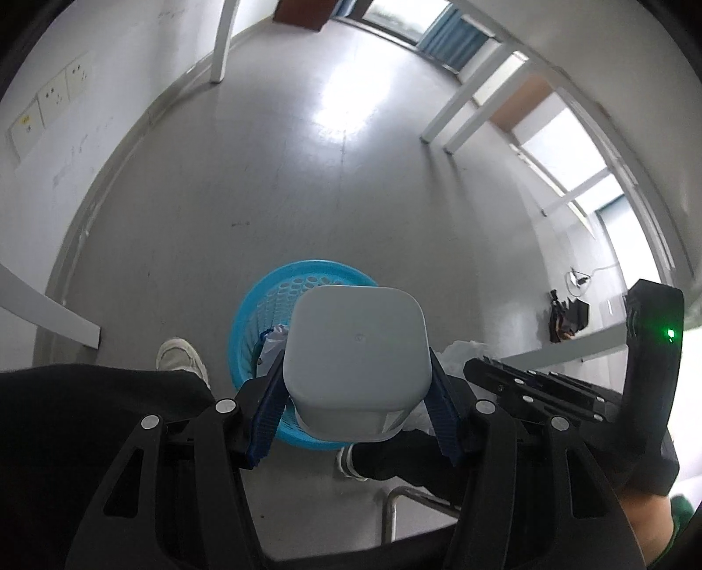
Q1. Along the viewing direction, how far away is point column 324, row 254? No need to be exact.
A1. 690 mm

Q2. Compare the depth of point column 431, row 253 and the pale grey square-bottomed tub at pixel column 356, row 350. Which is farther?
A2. Point column 431, row 253

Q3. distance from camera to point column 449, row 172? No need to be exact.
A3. 1108 mm

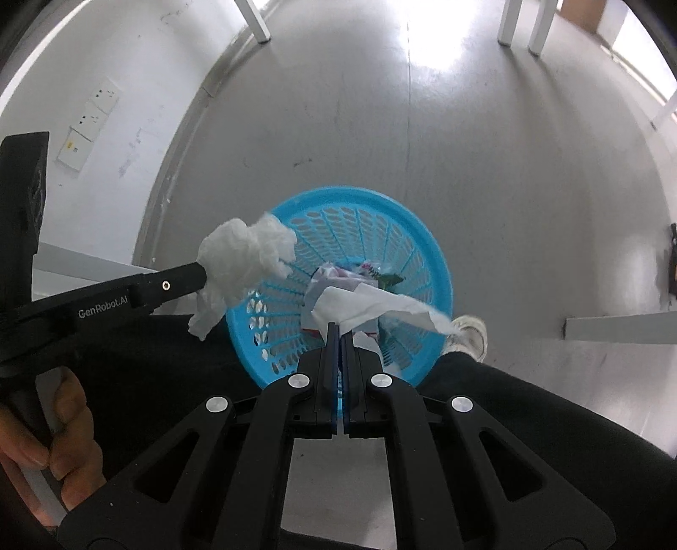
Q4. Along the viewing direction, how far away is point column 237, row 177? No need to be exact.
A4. 633 mm

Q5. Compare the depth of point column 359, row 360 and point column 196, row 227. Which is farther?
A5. Point column 196, row 227

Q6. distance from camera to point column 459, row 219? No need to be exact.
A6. 506 mm

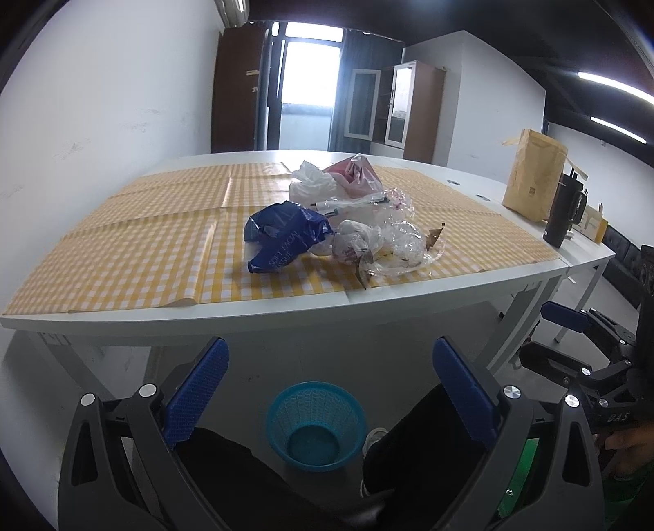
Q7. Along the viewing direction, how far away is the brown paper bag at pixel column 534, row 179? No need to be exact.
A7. 620 mm

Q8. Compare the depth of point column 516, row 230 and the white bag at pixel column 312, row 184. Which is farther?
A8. Point column 516, row 230

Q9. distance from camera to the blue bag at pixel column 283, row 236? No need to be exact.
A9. 248 mm

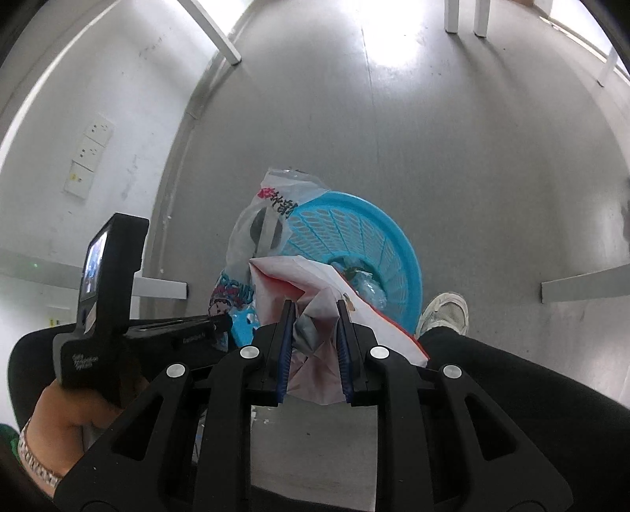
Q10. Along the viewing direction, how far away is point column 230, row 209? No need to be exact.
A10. 665 mm

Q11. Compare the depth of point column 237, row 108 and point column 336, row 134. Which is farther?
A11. Point column 237, row 108

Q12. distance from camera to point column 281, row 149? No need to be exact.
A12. 658 mm

